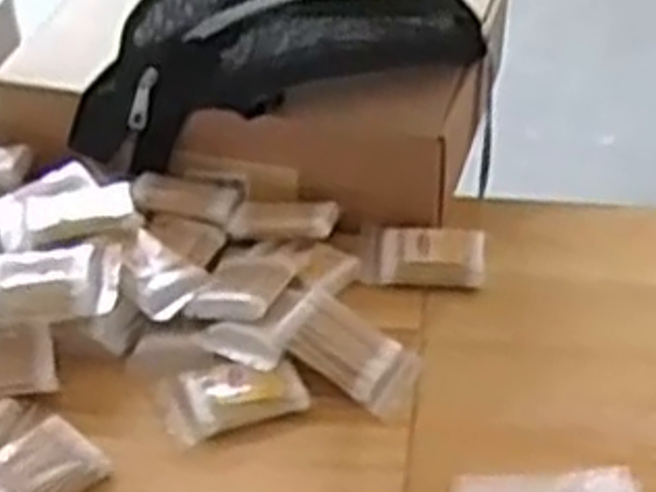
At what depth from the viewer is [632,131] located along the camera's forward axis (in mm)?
2130

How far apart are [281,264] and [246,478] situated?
0.627ft

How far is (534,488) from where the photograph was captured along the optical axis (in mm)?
756

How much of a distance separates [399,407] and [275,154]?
0.822ft

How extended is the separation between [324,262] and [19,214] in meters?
0.22

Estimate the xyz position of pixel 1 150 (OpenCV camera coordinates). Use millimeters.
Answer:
(-251, -72, 1012)

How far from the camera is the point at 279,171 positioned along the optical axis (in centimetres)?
99.3

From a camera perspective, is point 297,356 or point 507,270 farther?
point 507,270

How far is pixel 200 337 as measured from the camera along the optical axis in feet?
2.83

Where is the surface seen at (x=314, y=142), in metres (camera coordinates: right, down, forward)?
(-0.010, -0.077, 0.984)

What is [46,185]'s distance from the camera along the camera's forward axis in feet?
3.12

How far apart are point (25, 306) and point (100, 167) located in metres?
0.16

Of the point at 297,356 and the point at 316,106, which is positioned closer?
the point at 297,356

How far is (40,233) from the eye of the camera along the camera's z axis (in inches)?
35.02

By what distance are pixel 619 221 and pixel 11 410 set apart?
1.561 ft

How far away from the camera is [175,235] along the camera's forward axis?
94.4 centimetres

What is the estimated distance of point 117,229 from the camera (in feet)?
2.93

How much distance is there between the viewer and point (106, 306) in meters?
0.84

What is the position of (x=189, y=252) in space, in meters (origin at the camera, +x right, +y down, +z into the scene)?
(-0.098, 0.005, 0.932)

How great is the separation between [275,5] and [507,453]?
0.37m
